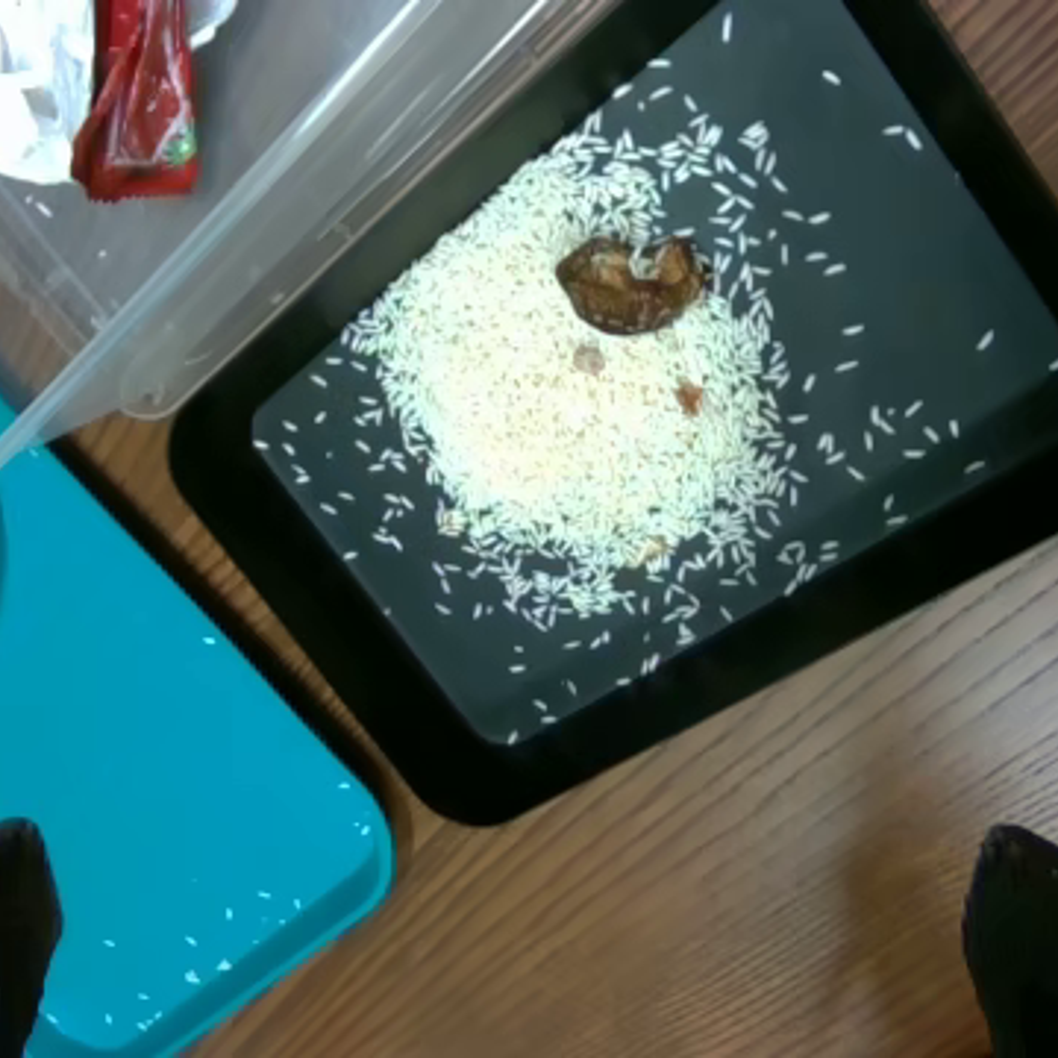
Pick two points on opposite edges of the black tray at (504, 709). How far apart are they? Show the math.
True span: about 28.4 cm
Edges: (296, 632), (1018, 153)
Apparent span = sqrt((1018 - 296)^2 + (632 - 153)^2) = 866 px
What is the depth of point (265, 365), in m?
0.353
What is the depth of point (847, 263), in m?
0.289
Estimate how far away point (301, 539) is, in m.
0.372
